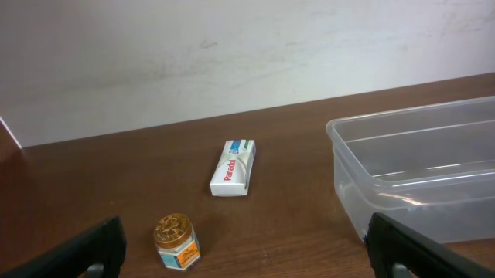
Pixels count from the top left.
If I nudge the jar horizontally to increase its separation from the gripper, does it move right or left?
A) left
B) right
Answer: A
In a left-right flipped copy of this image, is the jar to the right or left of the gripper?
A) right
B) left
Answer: A
